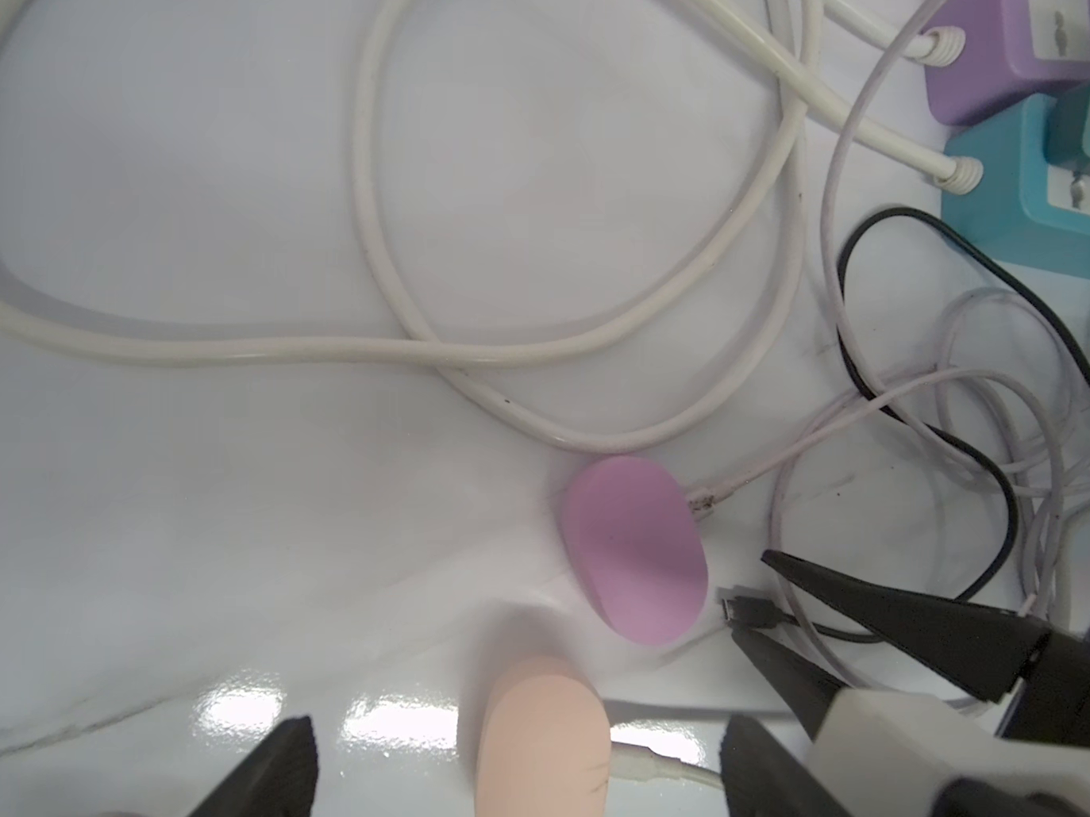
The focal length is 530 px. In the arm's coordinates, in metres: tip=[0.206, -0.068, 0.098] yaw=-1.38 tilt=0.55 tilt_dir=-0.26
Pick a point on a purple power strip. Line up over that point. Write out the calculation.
Purple power strip: pixel (987, 67)
Where the gripper would land: (454, 615)
Offset right in the image ≈ 0.210 m
Offset up in the image ≈ 0.196 m
Image right, in the arm's axes = (cos(yaw), sin(yaw)) = (cos(-1.38), sin(-1.38)) = (0.190, -0.982)
Image up, in the arm's axes = (-sin(yaw), cos(yaw)) = (0.982, 0.190)
Move = offset right × image right + offset up × image up = 0.210 × (0.190, -0.982) + 0.196 × (0.982, 0.190) = (0.232, -0.169) m
Target = tip + move = (0.206, -0.068) + (0.232, -0.169) = (0.438, -0.237) m
Distance to move = √(0.232² + (-0.169)²) = 0.287 m
Lined up already (within 0.02 m)? 0.287 ≥ 0.02, so no
